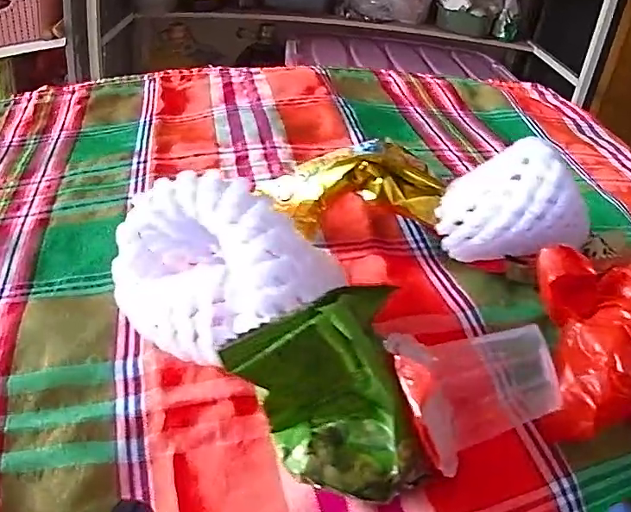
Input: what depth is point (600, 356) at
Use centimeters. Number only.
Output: 14.3
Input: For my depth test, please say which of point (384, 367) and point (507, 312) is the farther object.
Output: point (507, 312)
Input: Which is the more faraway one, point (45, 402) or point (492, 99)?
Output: point (492, 99)
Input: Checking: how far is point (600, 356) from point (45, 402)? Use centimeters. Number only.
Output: 18.4
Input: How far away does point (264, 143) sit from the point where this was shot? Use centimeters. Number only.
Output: 31.6
